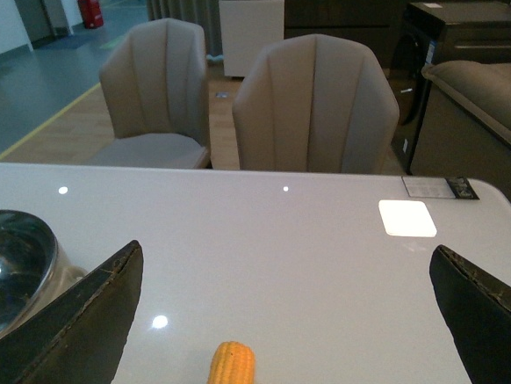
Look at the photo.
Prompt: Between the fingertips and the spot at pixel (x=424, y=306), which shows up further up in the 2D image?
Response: The fingertips are further up in the 2D image.

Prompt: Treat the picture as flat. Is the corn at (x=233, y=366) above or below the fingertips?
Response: In the picture, the corn at (x=233, y=366) is below the fingertips.

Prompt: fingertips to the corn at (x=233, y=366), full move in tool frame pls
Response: It's 0.034 meters left, 0.281 meters down and 0.138 meters forward in the gripper's frame.

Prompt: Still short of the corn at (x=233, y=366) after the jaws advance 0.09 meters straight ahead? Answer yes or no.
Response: Yes

